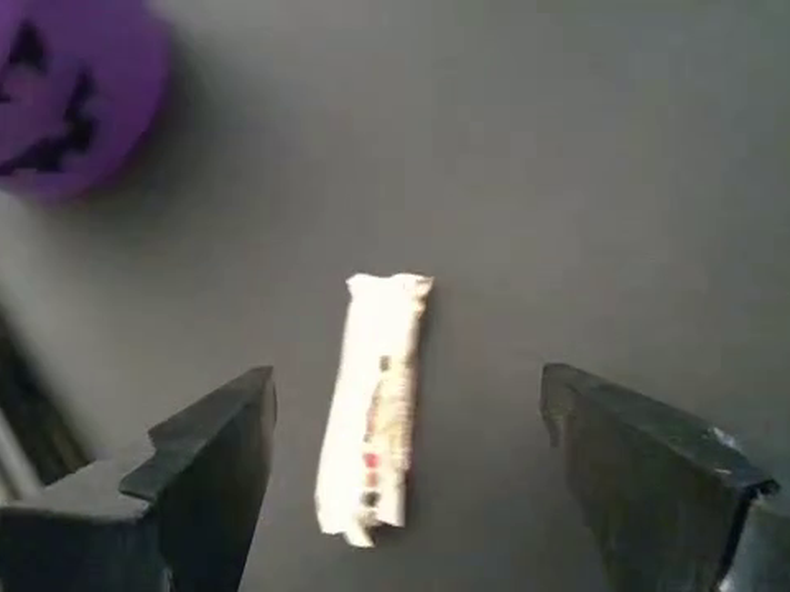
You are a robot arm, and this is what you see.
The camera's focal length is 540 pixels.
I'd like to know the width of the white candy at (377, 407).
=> 2.5 cm or so.
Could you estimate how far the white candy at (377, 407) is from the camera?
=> Around 14.9 cm.
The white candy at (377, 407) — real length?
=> It's 7.8 cm long.
